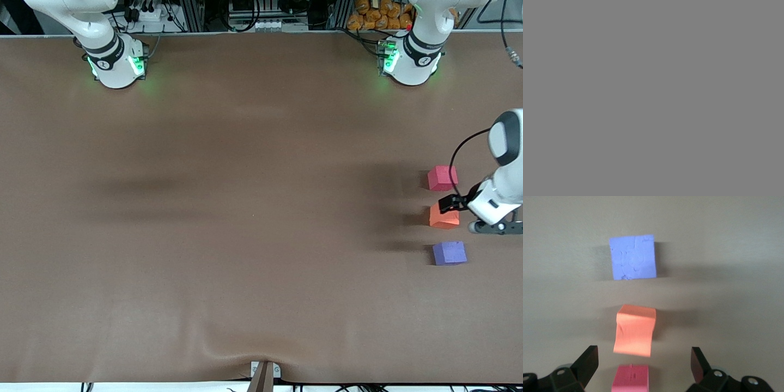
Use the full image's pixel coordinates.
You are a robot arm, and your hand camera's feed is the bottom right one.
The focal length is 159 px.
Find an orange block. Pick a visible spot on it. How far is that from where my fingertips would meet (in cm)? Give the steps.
Where the fingertips would meet: pixel (644, 355), depth ~ 16.4 cm
Orange block: pixel (634, 329), depth ~ 24.0 cm
Ahead = object depth - fingertip depth = 24.0 - 16.4 = 7.6 cm
Right of the fingertips ~ -2.0 cm
Down from the fingertips ~ -1.1 cm
Distance = sqrt(ahead**2 + right**2 + down**2) = sqrt(7.6**2 + (-2.0)**2 + (-1.1)**2) = 7.9 cm
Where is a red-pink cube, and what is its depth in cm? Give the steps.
Position in the image: (630, 379)
Edge pixels: (614, 378), (648, 378)
Size in the image = 648 - 614 = 34 px
True size ~ 6.1 cm
Distance from the camera = focal length * true size / size in the image = 159 * 6.1 / 34 = 28.5 cm
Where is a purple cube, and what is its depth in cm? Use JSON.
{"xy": [633, 257], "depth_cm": 22.1}
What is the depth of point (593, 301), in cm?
29.1
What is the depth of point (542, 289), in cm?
28.5
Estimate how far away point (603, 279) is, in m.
0.283
